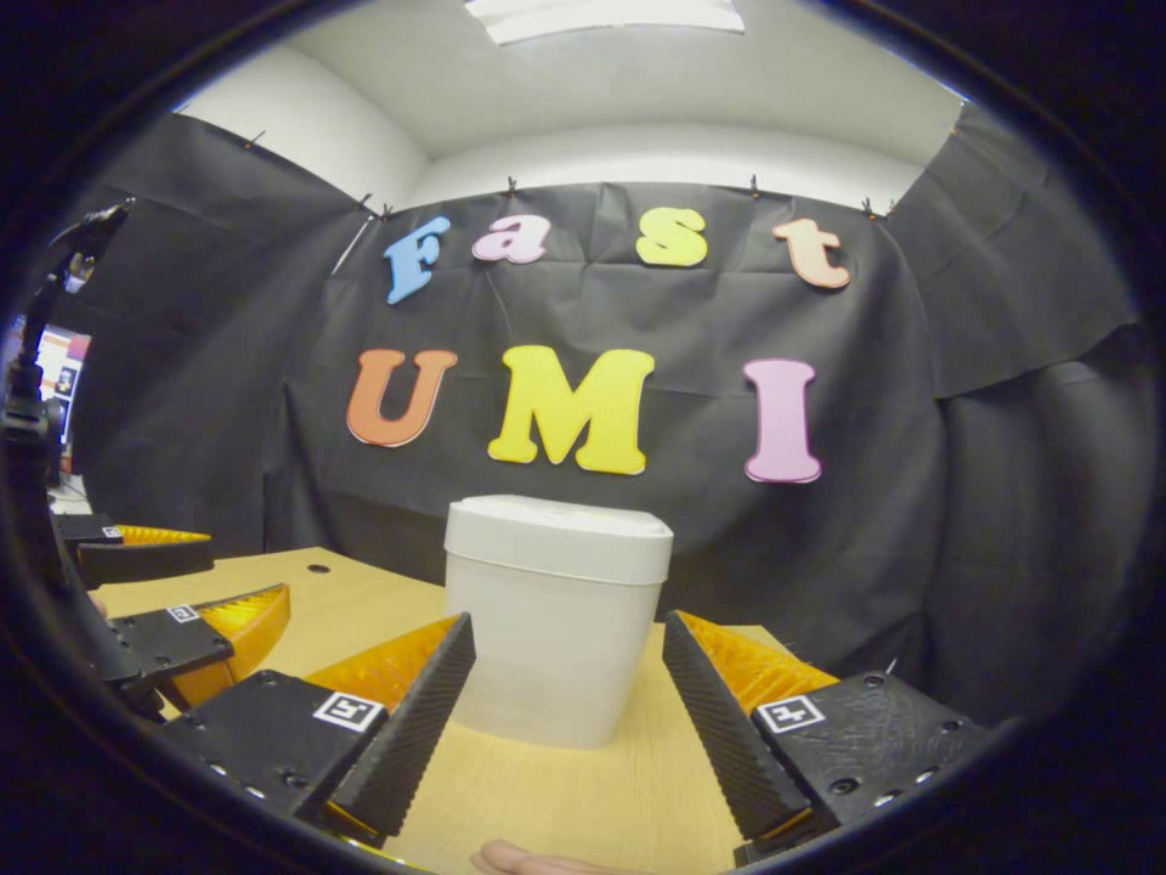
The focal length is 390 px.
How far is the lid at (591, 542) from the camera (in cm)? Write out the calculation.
Real size ≈ 18.2 cm
Opposite edges: (447, 524), (669, 553)
Size in pixels = √((669 - 447)² + (553 - 524)²) = 224 px
Depth = focal length × real size / size in pixels = 390 × 18.2 / 224 = 31.7 cm
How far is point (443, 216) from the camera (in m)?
1.02
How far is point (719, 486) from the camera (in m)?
0.74
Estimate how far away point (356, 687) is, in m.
0.08
